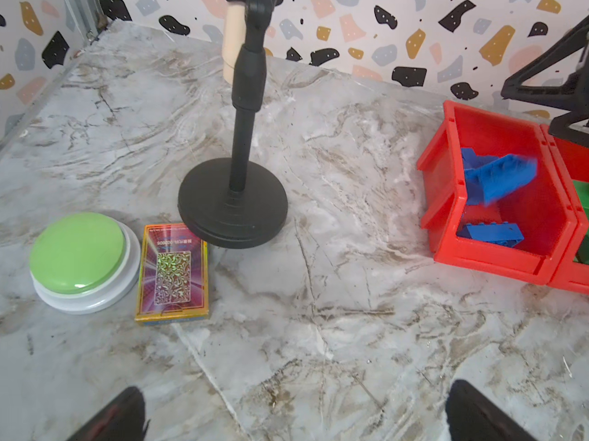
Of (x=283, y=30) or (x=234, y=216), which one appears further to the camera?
(x=283, y=30)

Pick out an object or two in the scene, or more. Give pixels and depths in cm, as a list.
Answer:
- blurred blue lego (500, 175): 31.8 cm
- red bin (492, 263): 31.2 cm

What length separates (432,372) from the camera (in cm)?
27.9

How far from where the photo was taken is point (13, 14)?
39.7 centimetres

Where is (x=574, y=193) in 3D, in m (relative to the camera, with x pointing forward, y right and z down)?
(0.314, 0.287, -0.026)

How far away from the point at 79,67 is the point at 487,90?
637 millimetres

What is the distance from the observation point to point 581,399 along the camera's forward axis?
285 mm

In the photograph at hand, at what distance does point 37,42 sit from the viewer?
43.6 centimetres

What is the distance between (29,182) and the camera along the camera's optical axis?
0.324 meters

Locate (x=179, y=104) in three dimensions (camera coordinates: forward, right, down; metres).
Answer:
(0.417, -0.155, -0.145)

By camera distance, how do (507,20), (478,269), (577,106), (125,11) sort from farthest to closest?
(125,11) → (507,20) → (478,269) → (577,106)

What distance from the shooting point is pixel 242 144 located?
10.77 inches

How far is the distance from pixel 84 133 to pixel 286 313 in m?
0.312

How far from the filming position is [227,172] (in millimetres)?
330

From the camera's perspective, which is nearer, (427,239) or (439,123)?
(427,239)

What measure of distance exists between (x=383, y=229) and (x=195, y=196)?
0.690ft

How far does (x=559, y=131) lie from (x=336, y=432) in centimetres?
33.6

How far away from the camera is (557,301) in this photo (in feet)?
1.109
